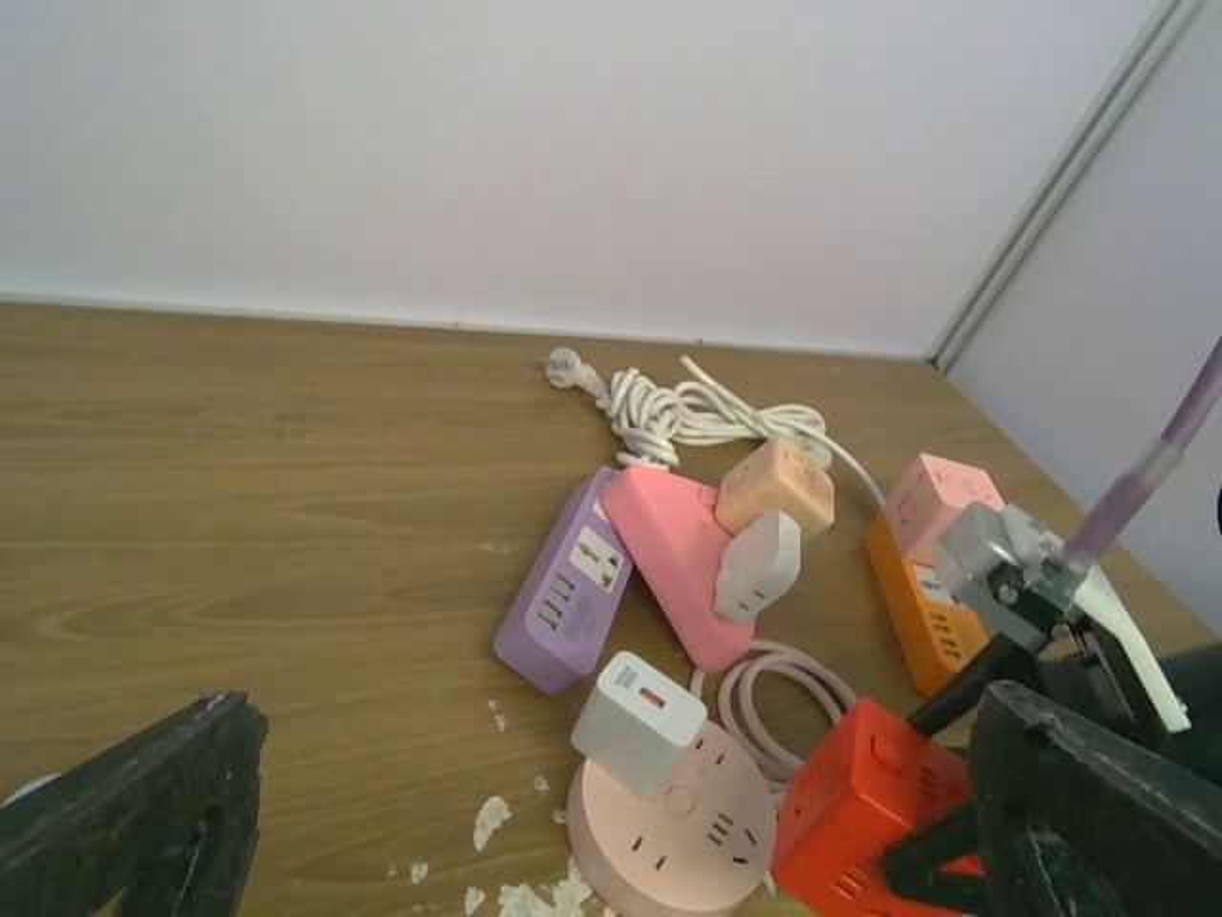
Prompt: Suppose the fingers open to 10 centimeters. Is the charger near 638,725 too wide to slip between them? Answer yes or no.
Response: No.

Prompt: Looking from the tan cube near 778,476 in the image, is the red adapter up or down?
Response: Down.

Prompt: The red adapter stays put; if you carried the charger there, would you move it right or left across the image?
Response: Right.

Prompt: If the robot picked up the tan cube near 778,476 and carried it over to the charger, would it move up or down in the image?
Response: Down.

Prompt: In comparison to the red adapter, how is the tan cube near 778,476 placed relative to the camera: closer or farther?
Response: Farther.

